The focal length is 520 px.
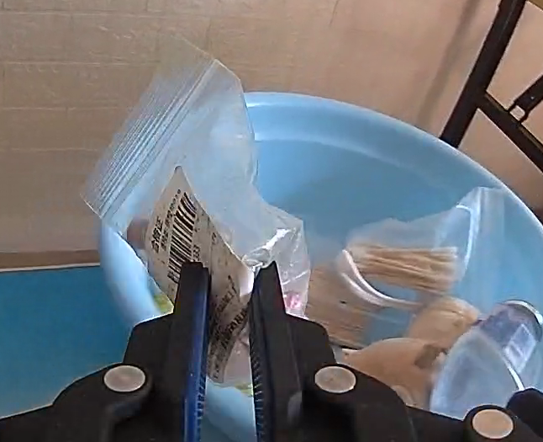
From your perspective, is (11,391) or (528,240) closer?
(11,391)

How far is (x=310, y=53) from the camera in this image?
2.565 feet

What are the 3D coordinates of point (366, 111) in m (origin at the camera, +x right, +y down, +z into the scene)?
(0.065, -0.073, 0.343)

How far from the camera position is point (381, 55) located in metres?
0.833

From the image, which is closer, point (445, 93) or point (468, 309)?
point (468, 309)

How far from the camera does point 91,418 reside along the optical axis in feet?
0.225

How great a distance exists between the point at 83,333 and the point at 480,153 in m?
1.073

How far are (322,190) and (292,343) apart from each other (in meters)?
0.266

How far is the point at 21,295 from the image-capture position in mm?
273

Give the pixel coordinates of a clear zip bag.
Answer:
(197, 205)

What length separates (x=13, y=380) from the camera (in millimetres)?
233

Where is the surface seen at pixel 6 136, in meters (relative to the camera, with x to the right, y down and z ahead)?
(-0.397, -0.117, 0.695)

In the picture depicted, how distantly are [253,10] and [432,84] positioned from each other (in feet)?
1.331

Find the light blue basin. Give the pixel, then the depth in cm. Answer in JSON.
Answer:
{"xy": [398, 137], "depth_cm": 34.1}

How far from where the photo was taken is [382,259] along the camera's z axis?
0.290 metres

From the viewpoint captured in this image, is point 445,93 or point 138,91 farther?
point 445,93

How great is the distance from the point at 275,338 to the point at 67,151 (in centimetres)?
74.3

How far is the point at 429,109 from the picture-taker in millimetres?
966

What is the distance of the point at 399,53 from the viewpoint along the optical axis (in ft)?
2.761
